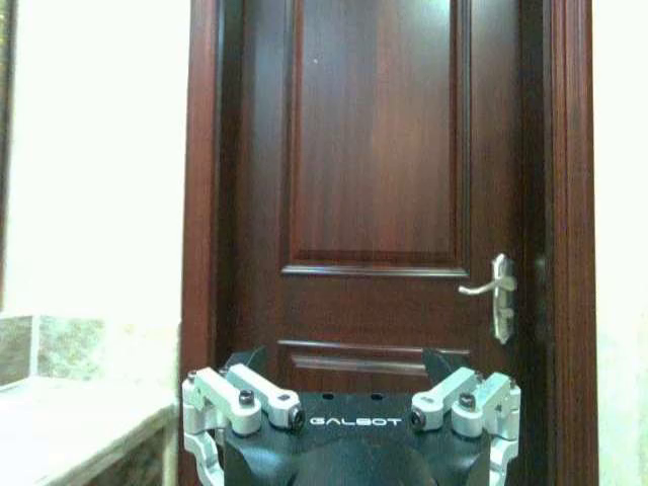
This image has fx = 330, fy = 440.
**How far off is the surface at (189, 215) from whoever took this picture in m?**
roughly 0.696 m

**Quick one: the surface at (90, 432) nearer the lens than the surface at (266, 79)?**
yes

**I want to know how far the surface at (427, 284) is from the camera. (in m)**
roughly 0.743 m

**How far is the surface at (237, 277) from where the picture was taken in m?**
roughly 0.795 m

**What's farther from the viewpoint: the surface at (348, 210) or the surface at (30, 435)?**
the surface at (348, 210)

